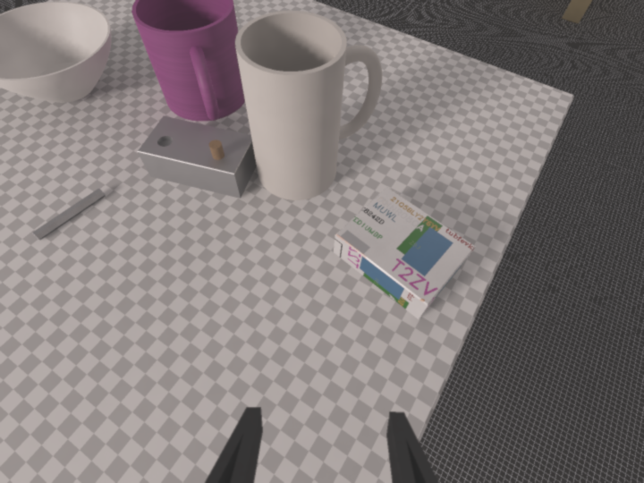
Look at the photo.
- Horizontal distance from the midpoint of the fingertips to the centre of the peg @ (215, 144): 8.1 in
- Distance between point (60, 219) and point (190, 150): 4.2 in
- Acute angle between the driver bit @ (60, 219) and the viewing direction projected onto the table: 38°
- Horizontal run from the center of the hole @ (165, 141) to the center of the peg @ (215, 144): 1.8 in
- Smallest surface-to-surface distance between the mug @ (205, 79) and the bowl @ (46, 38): 1.4 in
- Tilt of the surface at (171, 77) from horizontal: 90°
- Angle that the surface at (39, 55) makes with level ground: 49°
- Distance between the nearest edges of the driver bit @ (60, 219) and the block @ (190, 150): 1.4 in
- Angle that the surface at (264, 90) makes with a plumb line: 0°
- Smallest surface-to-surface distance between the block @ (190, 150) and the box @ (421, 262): 3.4 in
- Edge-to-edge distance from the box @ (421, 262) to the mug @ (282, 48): 1.7 in
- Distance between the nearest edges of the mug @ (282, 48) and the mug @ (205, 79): 1.4 in
